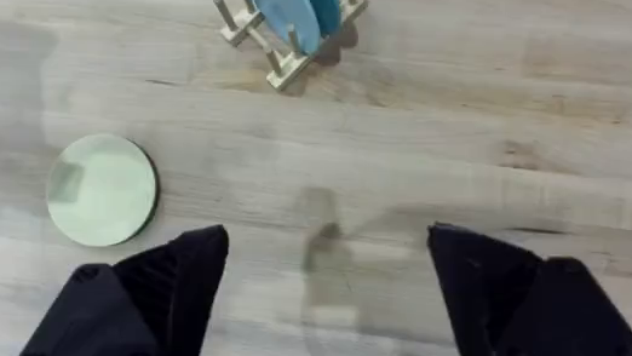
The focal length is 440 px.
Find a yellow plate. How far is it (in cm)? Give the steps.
Position in the image: (103, 185)
Endpoints: (46, 190), (156, 190)
Apparent span = 156 - 46 = 110 px
Physical span ~ 11.9 cm
Depth = focal length * physical span / apparent span = 440 * 11.9 / 110 = 47.6 cm
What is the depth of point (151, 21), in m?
0.465
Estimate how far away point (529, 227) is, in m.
0.426
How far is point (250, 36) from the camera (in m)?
0.457
